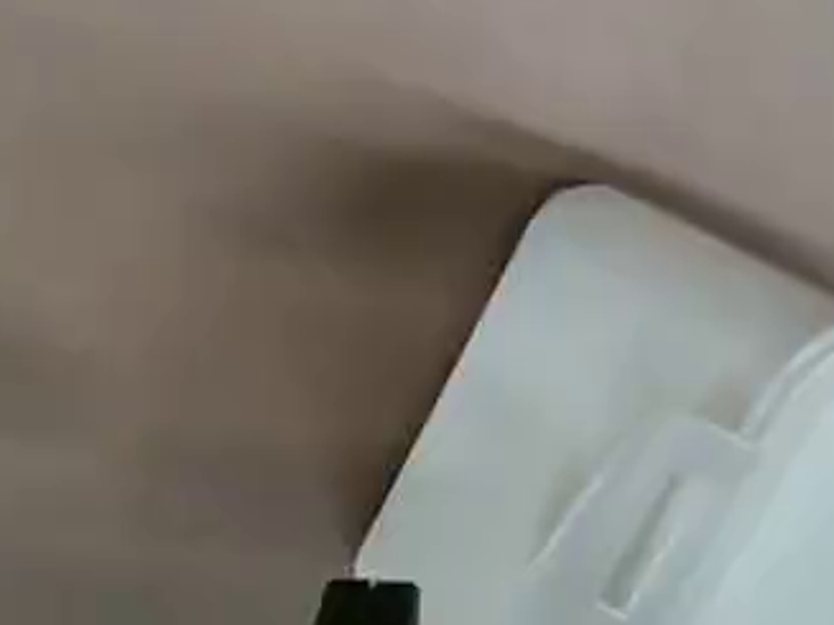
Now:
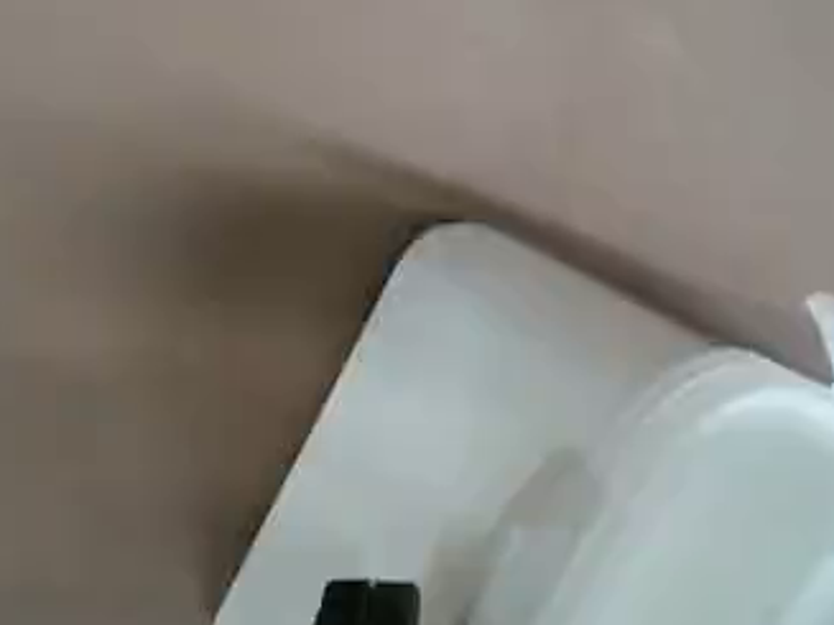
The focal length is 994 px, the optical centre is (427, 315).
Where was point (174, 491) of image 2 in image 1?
[315, 440]
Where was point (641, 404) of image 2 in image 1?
[796, 367]
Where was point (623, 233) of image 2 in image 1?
[738, 188]
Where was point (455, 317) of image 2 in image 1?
[591, 278]
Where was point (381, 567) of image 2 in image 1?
[528, 514]
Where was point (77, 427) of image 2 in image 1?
[228, 383]
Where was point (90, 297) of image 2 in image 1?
[241, 262]
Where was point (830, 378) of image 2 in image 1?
out of view
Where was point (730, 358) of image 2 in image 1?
out of view
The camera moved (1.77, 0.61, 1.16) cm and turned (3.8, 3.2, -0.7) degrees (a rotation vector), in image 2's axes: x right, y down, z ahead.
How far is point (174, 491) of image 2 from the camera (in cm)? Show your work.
Match in image 1: (315, 440)
Lens distortion: small
Corrected for the turn = (315, 440) rotated by (-3.8, -3.2, 0.7) degrees = (255, 507)
Disparity in x = 255 - 174 = 81 px
Pixels from centre = 255 - 427 = -172 px
Depth = (focal length · move right - pixels from centre · move ahead) / disparity = (994 · 1.77 - (-172) · 1.16) / 81 = (1759.38 - (-199.52)) / 81 = 1958.9 / 81 = 24.2 cm
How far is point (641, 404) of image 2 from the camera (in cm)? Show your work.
Match in image 1: (796, 367)
Lens distortion: small
Corrected for the turn = (796, 367) rotated by (-3.8, -3.2, 0.7) degrees = (735, 436)
Disparity in x = 735 - 641 = 94 px
Pixels from centre = 735 - 427 = 308 px
Depth = (focal length · move right - pixels from centre · move ahead) / disparity = (994 · 1.77 - 308 · 1.16) / 94 = (1759.38 - 357.28) / 94 = 1402.1 / 94 = 14.9 cm
